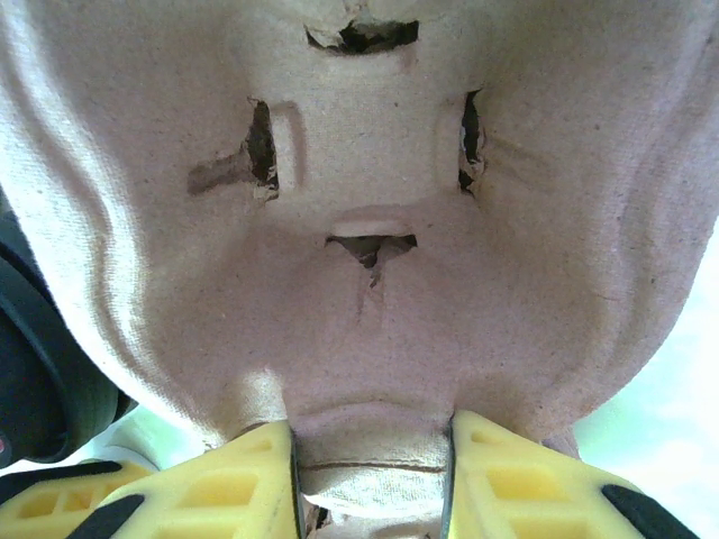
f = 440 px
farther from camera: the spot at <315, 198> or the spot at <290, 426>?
spot at <315, 198>

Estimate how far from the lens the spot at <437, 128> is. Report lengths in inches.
4.1

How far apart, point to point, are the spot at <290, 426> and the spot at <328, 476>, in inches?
0.5

